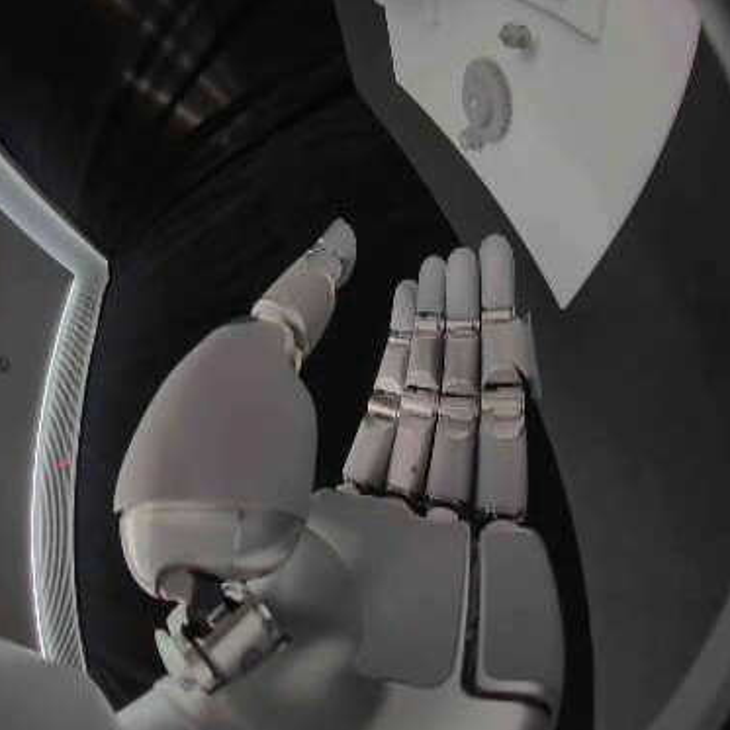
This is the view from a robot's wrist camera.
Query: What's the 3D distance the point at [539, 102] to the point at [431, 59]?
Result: 172 millimeters
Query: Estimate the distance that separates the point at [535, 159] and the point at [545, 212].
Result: 36 millimeters
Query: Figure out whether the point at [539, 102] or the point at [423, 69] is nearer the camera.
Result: the point at [539, 102]
